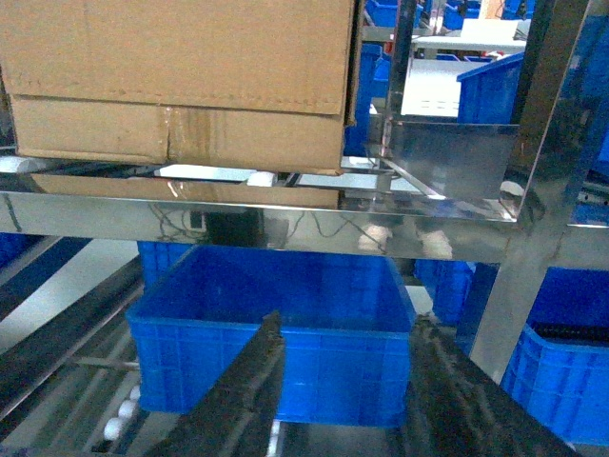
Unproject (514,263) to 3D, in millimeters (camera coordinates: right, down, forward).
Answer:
(157, 21, 293)

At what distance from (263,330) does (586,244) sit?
11.63 inches

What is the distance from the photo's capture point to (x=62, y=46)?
0.318 m

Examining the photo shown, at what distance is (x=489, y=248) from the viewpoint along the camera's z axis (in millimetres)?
289

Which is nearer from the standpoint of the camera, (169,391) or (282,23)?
(282,23)

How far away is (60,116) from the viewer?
342 mm

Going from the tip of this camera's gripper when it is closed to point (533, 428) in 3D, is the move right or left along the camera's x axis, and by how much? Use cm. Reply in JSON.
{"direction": "right", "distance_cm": 2.8}

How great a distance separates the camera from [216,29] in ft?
1.012

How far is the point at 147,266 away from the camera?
87.4 cm

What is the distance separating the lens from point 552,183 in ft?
0.869

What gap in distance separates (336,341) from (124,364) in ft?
1.653

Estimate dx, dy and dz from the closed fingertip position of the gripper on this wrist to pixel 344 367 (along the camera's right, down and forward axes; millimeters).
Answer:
(39, 162, 435)

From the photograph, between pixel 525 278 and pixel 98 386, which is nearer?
pixel 525 278

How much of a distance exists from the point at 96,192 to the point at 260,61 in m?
0.169

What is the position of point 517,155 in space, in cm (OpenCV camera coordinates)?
(15.4, -6.0, 28.3)

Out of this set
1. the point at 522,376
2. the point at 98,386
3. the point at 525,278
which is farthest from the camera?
the point at 98,386

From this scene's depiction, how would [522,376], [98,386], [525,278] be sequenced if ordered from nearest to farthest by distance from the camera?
[525,278]
[522,376]
[98,386]

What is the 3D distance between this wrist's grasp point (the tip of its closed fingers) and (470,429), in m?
0.042

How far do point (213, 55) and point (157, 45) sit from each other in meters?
0.047

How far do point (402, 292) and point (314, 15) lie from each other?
445 millimetres

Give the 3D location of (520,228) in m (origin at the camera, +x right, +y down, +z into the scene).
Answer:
(0.156, -0.006, 0.281)

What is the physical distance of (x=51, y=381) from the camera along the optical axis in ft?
2.298

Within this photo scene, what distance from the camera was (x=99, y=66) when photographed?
12.69 inches

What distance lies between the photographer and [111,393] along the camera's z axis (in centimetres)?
73.5

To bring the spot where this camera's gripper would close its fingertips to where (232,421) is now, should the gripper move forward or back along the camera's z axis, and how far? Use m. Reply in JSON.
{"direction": "back", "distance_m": 0.039}

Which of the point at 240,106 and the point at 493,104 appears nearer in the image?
the point at 240,106
